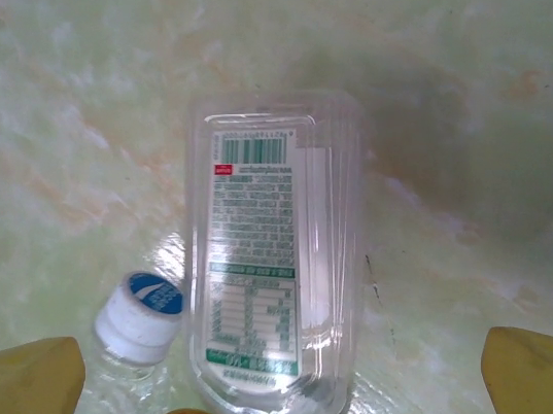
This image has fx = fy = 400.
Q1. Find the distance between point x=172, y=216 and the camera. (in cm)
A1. It's about 19.3 centimeters away.

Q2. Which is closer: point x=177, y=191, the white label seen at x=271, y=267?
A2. The white label seen at x=271, y=267 is in front.

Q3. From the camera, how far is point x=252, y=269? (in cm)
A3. It's 11.6 centimeters away.

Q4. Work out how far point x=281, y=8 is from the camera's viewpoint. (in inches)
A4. Maybe 6.8 inches.

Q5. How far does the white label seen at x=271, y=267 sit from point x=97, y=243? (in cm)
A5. It comes to 13.0 centimeters.

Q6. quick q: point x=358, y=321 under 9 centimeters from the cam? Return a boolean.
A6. False

